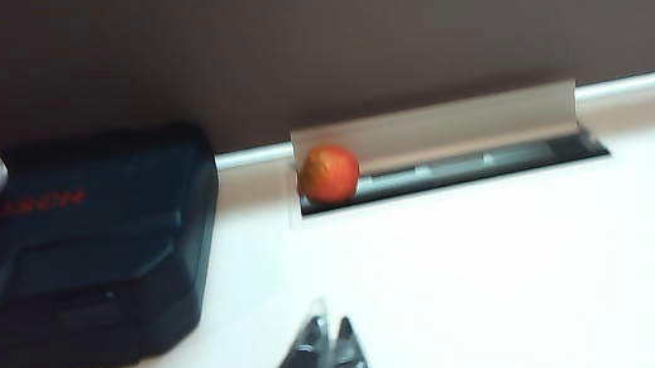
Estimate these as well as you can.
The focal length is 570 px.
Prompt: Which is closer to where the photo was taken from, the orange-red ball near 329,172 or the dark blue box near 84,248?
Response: The dark blue box

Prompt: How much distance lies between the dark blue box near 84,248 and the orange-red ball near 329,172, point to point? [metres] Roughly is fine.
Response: Roughly 0.25 metres

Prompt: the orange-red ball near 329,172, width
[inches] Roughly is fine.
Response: Roughly 3 inches

